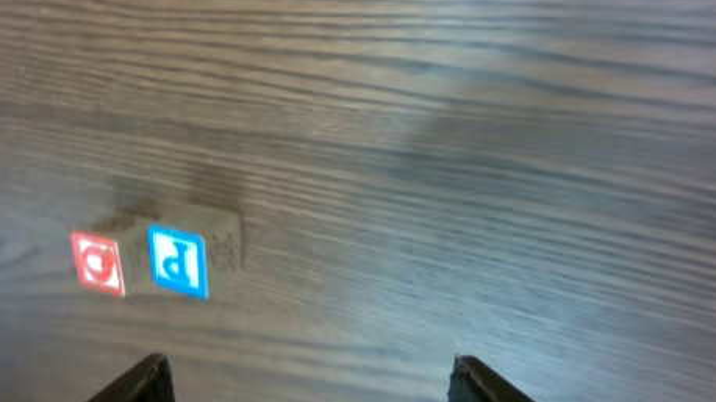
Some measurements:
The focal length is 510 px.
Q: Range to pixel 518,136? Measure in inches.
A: About 7.2 in.
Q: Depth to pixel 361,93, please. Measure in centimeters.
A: About 19.5 cm.
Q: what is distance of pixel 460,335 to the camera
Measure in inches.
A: About 8.5 in.
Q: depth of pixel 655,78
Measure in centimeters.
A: About 16.3 cm.
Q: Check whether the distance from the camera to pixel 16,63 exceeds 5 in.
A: Yes.
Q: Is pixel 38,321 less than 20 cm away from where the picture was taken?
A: No.
